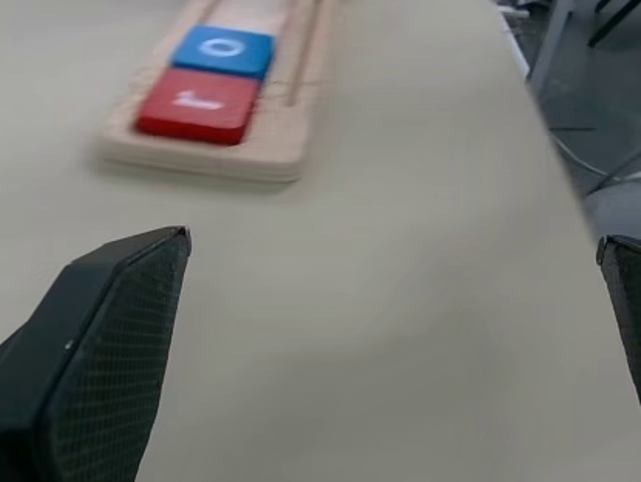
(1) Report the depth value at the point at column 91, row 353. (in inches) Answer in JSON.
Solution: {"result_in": 2.6}
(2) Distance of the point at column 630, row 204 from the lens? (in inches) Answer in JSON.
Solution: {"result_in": 14.9}
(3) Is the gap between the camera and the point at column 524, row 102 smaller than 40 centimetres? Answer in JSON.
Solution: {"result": true}
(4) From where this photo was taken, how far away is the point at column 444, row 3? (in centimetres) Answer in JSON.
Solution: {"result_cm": 28.5}
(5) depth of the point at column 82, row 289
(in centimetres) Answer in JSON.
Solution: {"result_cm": 7.3}
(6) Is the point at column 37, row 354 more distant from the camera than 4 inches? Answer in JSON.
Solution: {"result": false}
